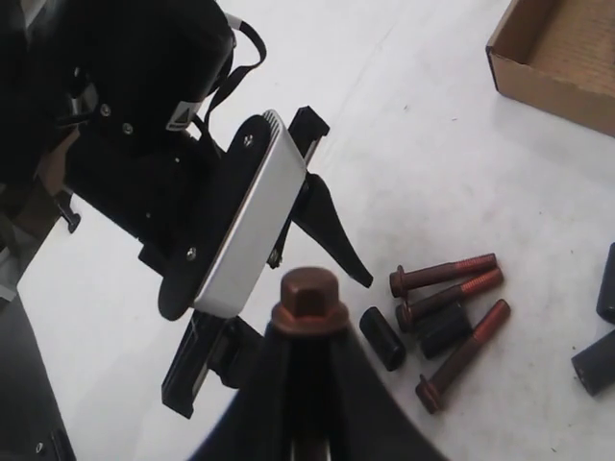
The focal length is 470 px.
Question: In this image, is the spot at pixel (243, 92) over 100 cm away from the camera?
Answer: no

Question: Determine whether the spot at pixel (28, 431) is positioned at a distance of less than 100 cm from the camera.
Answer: yes

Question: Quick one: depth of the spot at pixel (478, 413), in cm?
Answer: ~26.4 cm

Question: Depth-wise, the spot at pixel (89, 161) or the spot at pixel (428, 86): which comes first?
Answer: the spot at pixel (89, 161)

